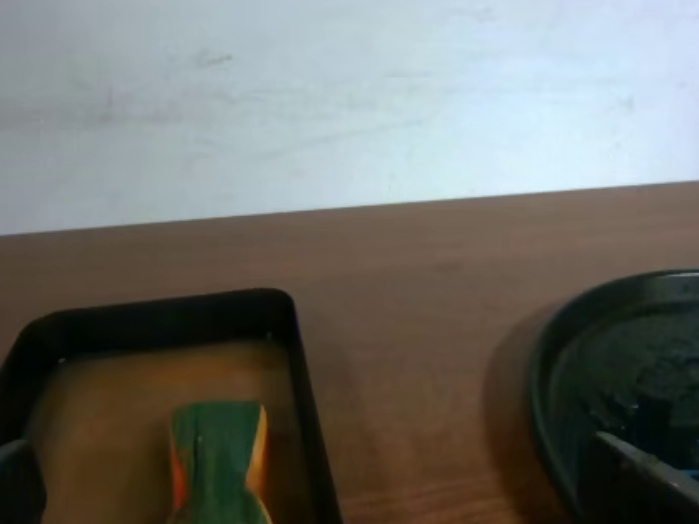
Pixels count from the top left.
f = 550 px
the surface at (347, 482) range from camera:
29.5 cm
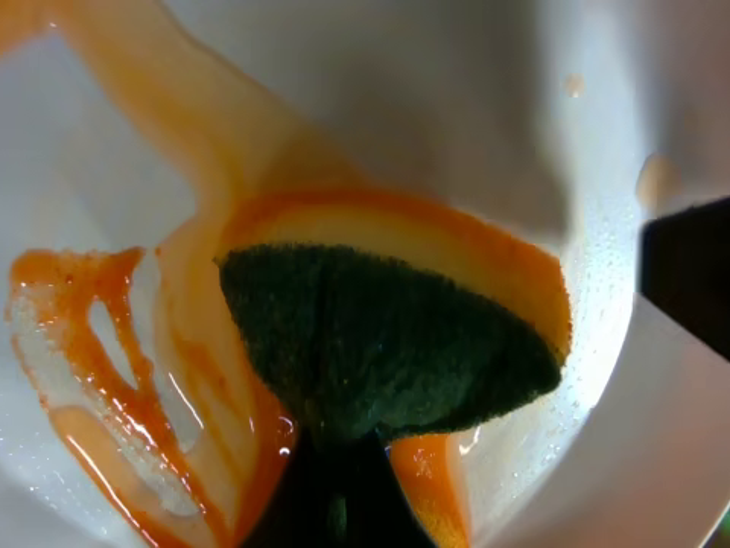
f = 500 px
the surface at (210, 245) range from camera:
8.9 cm
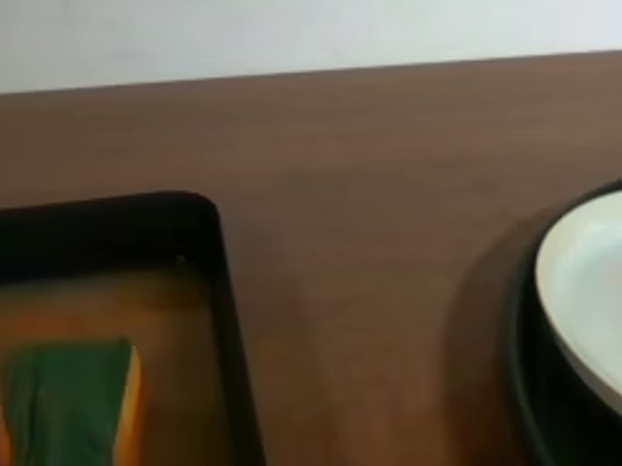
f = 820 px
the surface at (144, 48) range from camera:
59.2 cm
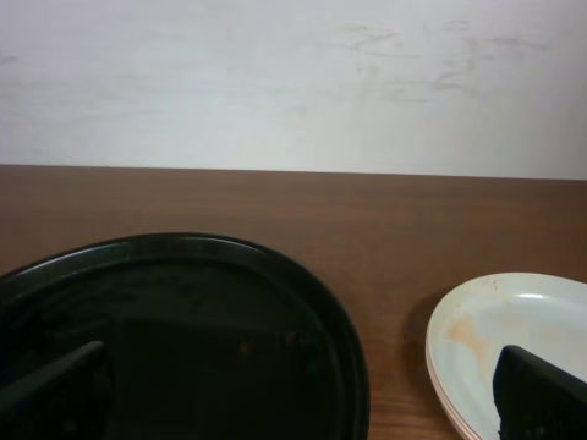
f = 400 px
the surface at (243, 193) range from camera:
56.8 cm
